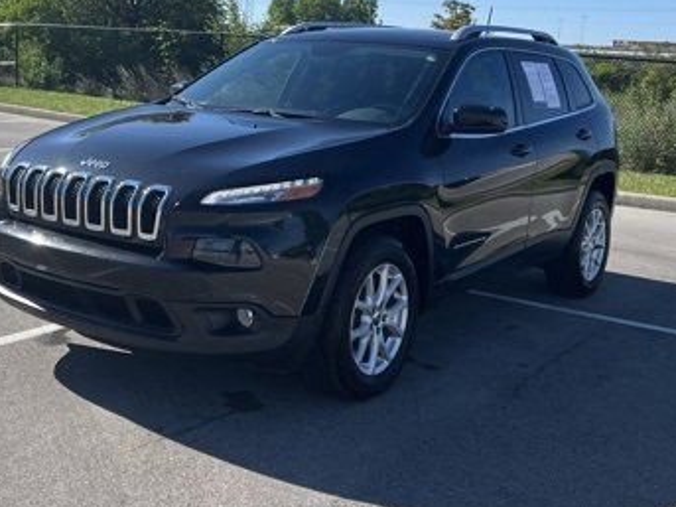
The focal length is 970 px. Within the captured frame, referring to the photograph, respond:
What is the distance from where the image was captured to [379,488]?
384 cm

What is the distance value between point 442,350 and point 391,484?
1834mm

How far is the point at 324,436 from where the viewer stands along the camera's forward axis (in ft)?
14.0

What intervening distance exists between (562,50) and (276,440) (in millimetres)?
4116

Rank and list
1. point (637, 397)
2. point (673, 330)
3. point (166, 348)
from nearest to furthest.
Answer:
point (166, 348), point (637, 397), point (673, 330)

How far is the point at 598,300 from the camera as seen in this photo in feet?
23.5

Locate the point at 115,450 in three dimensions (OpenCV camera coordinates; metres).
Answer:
(-0.90, 0.79, 3.97)

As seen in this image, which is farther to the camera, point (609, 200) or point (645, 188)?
point (645, 188)

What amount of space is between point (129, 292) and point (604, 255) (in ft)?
14.5

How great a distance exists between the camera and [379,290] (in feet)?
15.3

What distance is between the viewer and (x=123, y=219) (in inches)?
161

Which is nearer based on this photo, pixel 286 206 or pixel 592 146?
pixel 286 206

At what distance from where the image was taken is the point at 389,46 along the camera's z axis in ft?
18.6

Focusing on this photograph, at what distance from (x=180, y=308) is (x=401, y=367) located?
1.38 metres

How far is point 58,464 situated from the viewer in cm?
380

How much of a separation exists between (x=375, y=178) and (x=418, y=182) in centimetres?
38

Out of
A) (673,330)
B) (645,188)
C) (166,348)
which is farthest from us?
(645,188)

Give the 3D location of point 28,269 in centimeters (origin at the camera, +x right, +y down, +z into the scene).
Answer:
(-141, 7, 436)

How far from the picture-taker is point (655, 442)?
4.53 metres

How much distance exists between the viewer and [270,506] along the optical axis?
3639 mm

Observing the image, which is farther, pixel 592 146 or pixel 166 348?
pixel 592 146

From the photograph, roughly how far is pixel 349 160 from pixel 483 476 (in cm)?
147

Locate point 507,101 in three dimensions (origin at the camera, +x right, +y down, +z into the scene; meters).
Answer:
(1.03, -0.93, 5.94)
